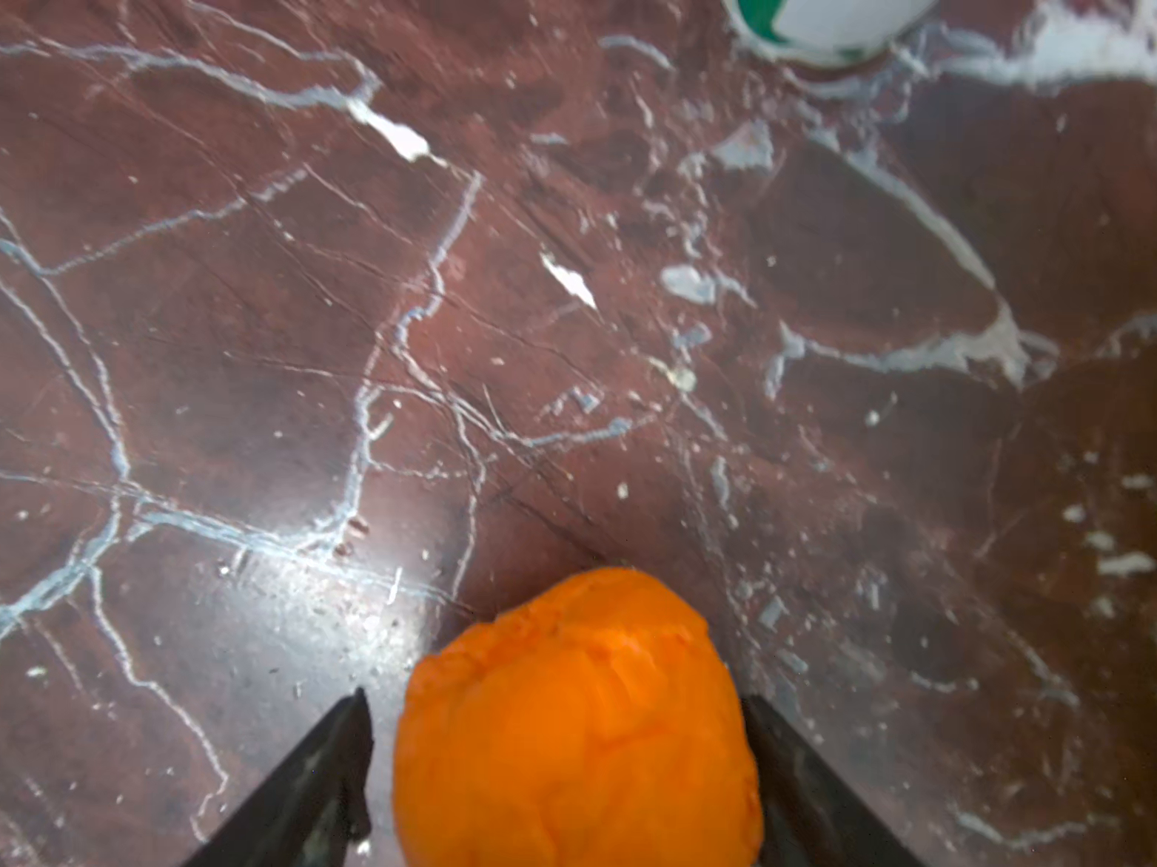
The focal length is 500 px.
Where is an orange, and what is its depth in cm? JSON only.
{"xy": [572, 763], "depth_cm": 6.3}
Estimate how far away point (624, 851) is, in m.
0.061
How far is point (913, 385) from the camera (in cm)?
11.6
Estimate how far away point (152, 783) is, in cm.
12.3
